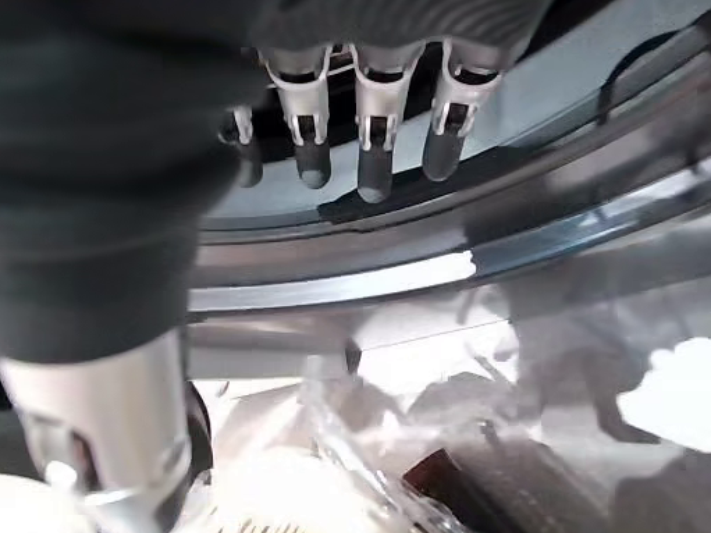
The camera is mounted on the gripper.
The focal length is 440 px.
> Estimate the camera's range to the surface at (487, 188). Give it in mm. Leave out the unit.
219
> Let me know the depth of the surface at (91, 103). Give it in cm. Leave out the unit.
4.7
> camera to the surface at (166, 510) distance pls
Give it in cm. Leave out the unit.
8.4
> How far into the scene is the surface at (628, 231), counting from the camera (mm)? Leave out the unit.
214
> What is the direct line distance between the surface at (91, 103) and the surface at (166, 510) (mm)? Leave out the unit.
77
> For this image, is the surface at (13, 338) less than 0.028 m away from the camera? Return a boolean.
False
